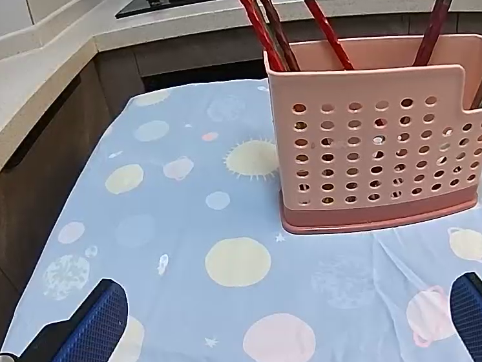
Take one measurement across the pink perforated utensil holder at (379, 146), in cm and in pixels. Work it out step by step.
Real size ≈ 16.0 cm
Edge pixels: (378, 38), (397, 225)
Apparent size = √((397 - 378)² + (225 - 38)²) = 188 px
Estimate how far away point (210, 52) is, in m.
0.81
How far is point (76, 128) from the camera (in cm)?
68.6
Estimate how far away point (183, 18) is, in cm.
75.0
